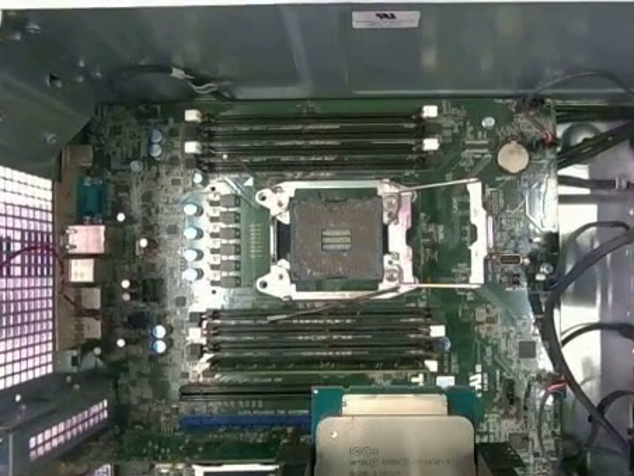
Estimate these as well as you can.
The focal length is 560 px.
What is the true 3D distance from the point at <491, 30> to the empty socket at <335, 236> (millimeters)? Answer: 156
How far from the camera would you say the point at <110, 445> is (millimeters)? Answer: 325
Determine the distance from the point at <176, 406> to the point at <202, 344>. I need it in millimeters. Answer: 49
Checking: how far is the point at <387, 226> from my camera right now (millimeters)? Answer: 353
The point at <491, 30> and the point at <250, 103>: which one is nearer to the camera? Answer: point at <491, 30>
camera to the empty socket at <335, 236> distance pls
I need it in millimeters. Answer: 356
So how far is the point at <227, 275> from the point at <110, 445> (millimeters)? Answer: 119
